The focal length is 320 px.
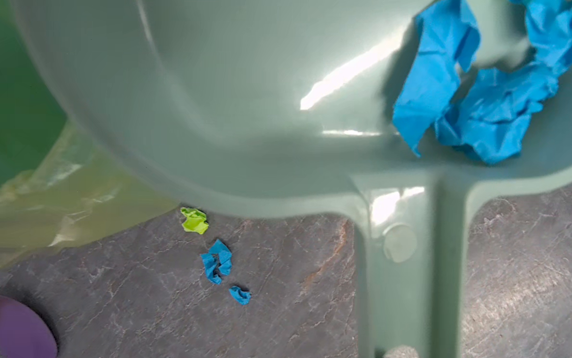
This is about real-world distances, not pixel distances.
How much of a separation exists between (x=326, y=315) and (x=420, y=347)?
0.303 metres

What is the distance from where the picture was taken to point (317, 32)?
91mm

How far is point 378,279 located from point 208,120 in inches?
2.29

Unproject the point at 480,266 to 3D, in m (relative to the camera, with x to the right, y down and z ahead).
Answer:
(0.215, 0.090, 0.319)

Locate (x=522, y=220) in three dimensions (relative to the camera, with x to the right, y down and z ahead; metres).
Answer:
(0.258, 0.042, 0.307)

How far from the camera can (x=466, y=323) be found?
0.320 m

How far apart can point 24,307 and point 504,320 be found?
576mm

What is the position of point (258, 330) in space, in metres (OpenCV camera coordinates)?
(-0.029, 0.169, 0.396)

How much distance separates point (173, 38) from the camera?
0.289 ft

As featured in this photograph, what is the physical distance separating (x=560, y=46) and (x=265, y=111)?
9.1cm

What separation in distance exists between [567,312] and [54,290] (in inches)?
24.29

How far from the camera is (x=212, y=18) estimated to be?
3.48 inches

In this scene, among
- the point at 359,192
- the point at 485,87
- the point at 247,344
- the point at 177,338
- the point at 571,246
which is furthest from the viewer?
the point at 177,338

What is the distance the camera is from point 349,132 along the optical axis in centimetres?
9.7

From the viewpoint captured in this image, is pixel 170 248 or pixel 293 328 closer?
pixel 293 328

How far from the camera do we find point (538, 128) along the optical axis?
0.088m

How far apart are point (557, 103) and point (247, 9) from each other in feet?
0.312

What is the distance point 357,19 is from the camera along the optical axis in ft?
0.296

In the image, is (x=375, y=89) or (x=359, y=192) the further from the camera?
(x=375, y=89)

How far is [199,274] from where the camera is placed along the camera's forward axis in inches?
16.63

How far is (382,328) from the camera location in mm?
84

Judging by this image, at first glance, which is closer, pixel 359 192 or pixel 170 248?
pixel 359 192

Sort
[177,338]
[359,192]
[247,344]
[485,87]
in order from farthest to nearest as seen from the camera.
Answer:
1. [177,338]
2. [247,344]
3. [485,87]
4. [359,192]
